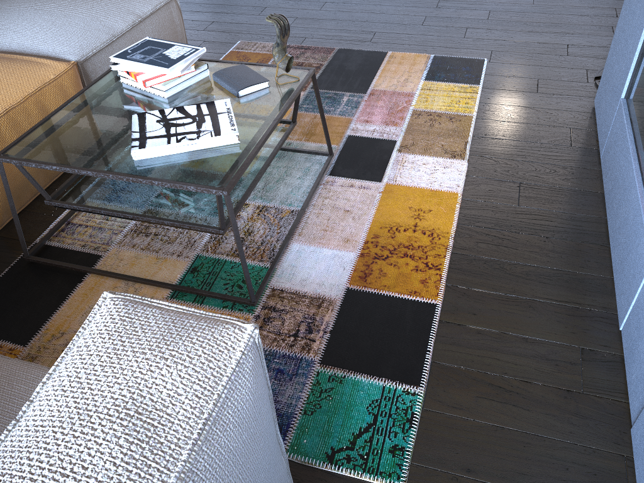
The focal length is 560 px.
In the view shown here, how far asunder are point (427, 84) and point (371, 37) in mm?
687

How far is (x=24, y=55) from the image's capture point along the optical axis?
2374 mm

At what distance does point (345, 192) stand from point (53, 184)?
1183mm

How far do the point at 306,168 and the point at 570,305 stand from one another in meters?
1.10

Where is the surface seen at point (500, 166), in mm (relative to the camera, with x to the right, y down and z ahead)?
(701, -309, 2186)

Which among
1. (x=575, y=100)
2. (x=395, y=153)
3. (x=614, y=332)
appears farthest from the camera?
(x=575, y=100)

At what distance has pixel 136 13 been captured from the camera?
8.78 ft

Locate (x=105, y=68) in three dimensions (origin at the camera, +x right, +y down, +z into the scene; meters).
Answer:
(-0.95, -0.78, 2.45)

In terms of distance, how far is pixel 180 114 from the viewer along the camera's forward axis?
1716 millimetres

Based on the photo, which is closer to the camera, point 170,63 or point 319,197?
point 170,63

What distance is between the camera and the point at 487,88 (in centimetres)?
268

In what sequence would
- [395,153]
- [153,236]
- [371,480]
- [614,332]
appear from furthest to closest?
[395,153] > [153,236] > [614,332] > [371,480]

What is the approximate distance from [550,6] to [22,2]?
2970mm

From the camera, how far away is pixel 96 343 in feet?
2.56

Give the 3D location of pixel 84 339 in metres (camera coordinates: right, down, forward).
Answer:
(-0.34, 0.14, 0.80)

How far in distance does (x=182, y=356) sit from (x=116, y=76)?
1.58 metres

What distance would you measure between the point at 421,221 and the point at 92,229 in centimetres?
117

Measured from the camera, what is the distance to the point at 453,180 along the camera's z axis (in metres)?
2.12

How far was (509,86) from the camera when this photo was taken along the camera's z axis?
8.79ft

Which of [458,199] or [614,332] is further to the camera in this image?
[458,199]

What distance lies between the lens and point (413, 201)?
2031 mm

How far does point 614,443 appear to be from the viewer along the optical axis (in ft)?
4.32

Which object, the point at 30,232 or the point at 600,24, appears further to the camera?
the point at 600,24
